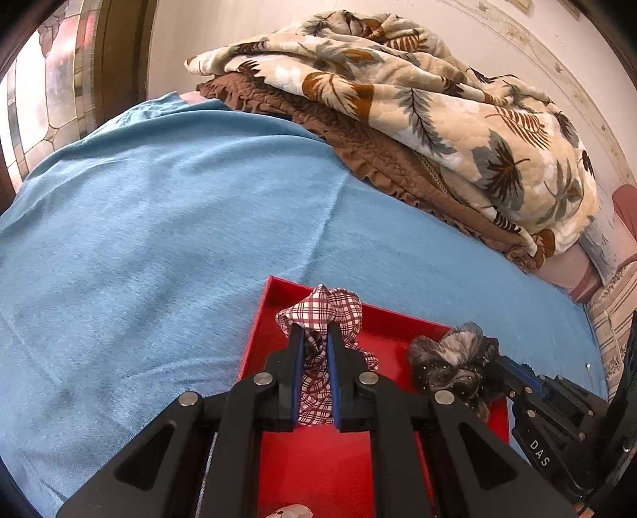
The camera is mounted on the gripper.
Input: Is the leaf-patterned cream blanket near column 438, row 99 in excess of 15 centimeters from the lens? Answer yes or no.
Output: yes
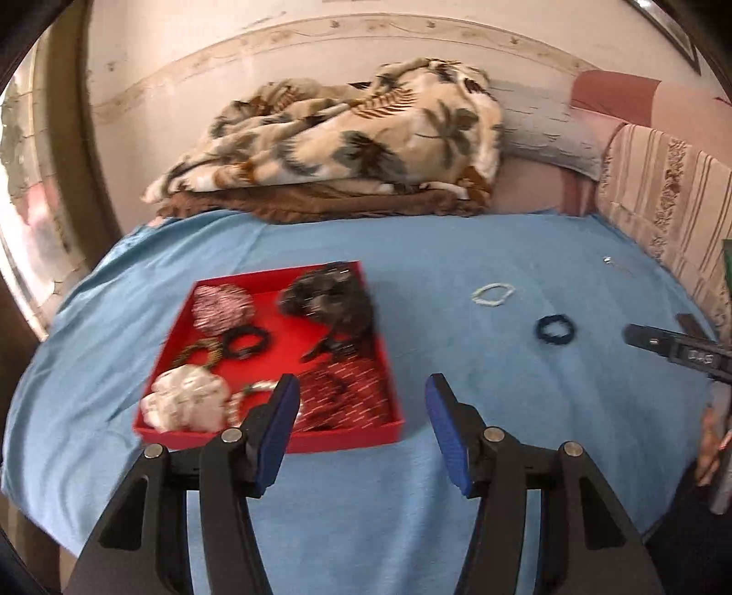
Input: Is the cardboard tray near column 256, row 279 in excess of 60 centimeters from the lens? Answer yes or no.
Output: no
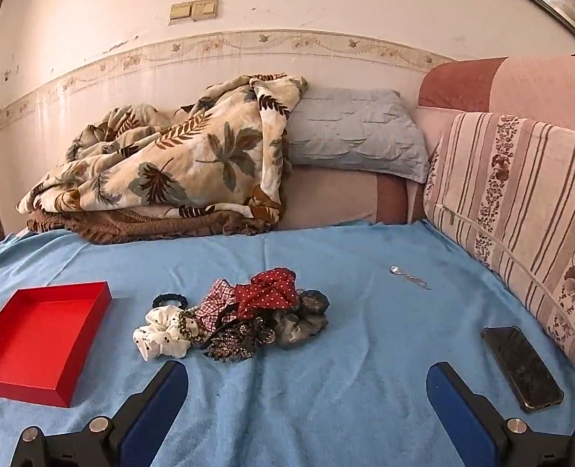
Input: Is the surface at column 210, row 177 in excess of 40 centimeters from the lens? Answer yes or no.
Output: yes
